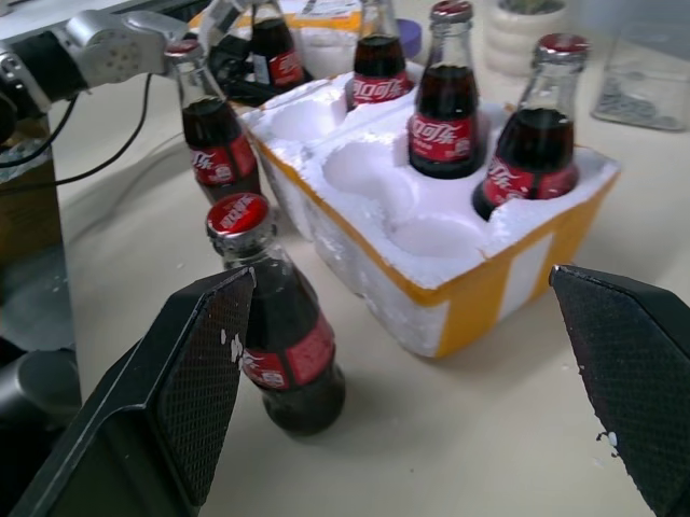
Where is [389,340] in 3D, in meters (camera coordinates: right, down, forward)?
(0.038, 0.063, 0.323)

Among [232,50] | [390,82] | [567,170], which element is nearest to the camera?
[567,170]

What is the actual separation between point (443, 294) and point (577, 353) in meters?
0.143

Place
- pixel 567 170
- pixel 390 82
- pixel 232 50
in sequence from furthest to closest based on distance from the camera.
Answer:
1. pixel 232 50
2. pixel 390 82
3. pixel 567 170

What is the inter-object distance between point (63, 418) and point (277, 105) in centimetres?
40.6

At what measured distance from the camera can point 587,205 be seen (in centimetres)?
26.7

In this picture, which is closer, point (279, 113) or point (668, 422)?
point (668, 422)

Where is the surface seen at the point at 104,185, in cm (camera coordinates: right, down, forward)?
(-28.6, -8.8, 51.0)

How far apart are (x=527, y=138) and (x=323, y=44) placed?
1.129ft

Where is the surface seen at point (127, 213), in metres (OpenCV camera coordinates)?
(-0.237, -0.049, 0.472)

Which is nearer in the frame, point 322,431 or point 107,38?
point 322,431

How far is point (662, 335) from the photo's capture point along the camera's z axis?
0.065 meters

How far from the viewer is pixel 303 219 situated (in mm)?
359

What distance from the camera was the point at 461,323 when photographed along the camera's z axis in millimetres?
274

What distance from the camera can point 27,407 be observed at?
1.409ft

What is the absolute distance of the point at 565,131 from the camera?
25.1cm

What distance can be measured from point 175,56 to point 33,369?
0.377m

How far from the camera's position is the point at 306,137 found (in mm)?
397

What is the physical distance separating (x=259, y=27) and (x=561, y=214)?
358 millimetres

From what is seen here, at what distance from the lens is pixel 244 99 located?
476 mm

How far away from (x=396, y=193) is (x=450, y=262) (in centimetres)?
10.7

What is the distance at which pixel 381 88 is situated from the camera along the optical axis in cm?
37.3

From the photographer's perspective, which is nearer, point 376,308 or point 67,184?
point 376,308
